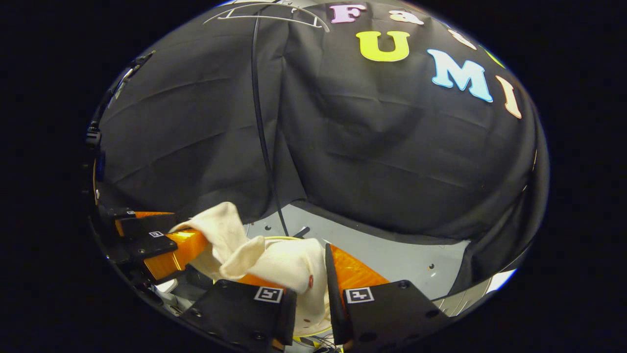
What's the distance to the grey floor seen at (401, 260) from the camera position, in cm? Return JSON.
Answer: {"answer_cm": 62.8}
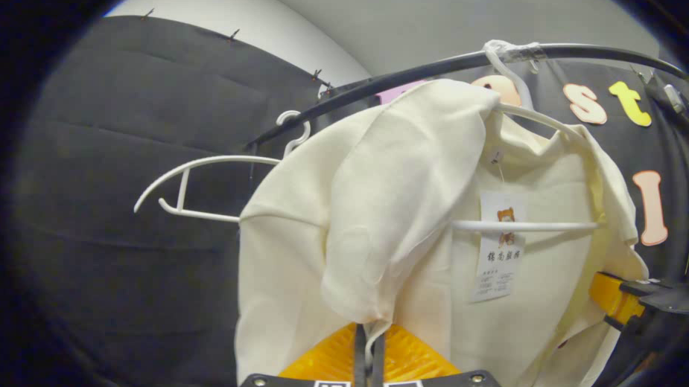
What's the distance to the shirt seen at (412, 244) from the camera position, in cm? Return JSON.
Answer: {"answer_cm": 10.9}
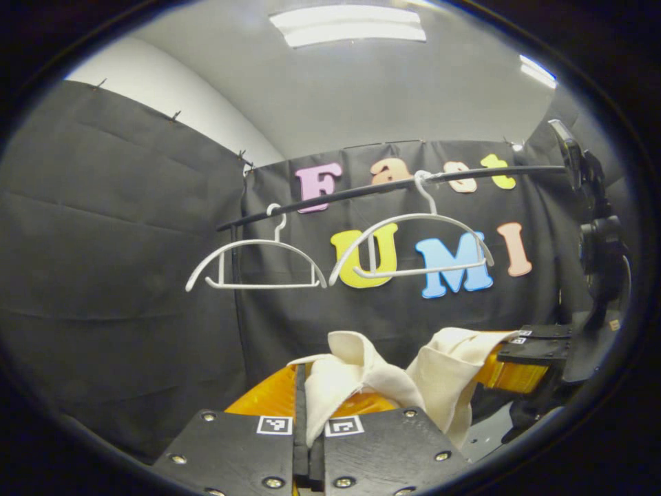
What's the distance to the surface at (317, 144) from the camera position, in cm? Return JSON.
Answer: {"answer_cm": 255.7}
